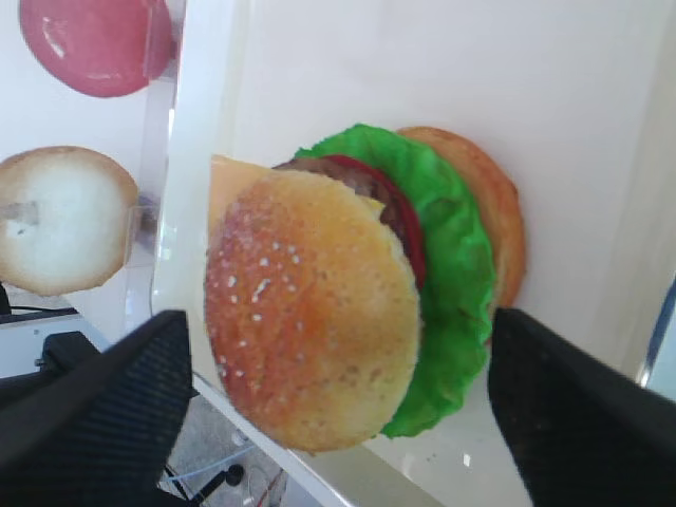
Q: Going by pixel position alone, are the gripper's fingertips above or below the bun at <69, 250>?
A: In the photo, the gripper's fingertips are below the bun at <69, 250>.
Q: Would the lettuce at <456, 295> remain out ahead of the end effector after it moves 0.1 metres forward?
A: no
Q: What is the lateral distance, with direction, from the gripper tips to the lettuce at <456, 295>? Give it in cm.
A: 4.0 centimetres right.
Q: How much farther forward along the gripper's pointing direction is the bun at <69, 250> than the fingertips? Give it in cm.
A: That'd be 18.9 centimetres.
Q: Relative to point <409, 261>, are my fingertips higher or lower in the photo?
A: The fingertips are lower in the photo.
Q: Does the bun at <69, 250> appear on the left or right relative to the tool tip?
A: The bun at <69, 250>? left.
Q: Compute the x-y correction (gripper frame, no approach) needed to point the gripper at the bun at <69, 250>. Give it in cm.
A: Shift 16.5 centimetres left and 5.7 centimetres down.
